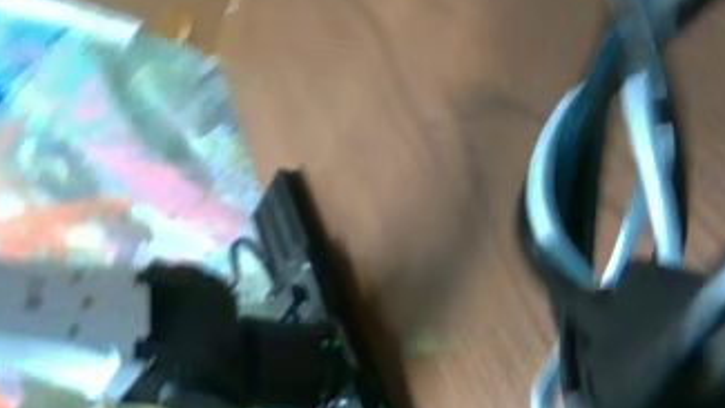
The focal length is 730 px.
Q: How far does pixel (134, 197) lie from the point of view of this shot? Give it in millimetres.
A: Roughly 1083 millimetres.
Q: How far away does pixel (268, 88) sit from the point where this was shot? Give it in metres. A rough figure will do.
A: Around 0.76 metres.
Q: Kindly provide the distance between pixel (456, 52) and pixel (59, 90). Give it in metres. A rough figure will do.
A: It's about 0.64 metres.
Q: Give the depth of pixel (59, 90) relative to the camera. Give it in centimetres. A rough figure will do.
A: Somewhere near 93 centimetres.
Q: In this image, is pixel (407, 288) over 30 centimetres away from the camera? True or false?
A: true
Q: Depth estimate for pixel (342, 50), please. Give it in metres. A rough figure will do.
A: 0.64 metres, roughly.
